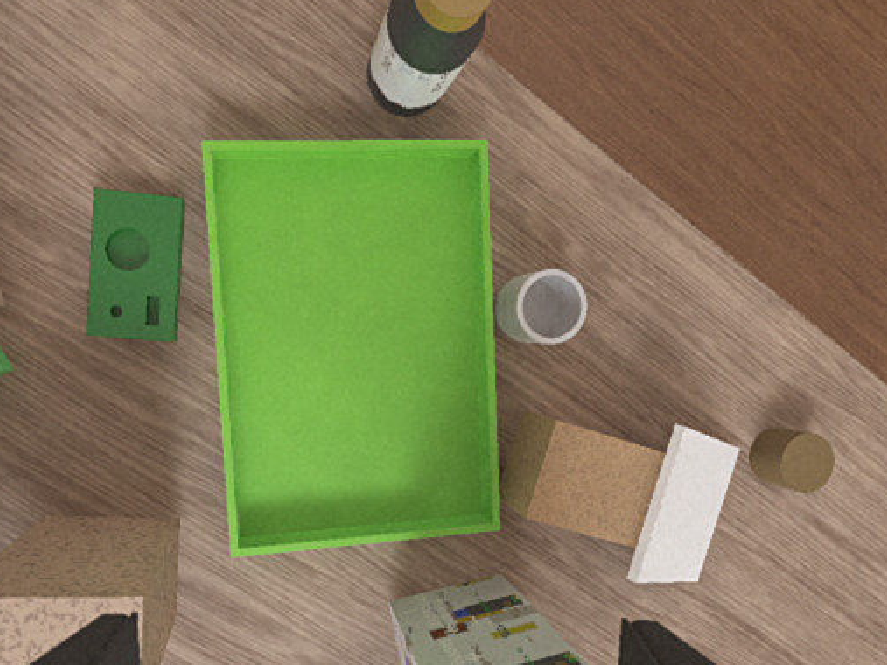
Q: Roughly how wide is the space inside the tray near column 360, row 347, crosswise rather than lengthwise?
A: 134 mm
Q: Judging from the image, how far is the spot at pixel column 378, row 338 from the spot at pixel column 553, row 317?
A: 99 mm
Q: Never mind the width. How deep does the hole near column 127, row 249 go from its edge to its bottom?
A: 7 mm
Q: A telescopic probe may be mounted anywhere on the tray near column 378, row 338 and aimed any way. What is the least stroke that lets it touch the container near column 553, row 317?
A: 9 mm
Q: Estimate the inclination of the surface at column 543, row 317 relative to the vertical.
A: 90°
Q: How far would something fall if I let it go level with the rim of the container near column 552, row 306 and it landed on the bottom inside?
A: 27 mm
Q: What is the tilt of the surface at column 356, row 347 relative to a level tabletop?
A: 0°
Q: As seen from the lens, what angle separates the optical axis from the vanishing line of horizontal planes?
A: 75°
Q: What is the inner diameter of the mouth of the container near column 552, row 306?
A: 32 mm
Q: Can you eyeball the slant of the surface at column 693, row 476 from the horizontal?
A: 34°
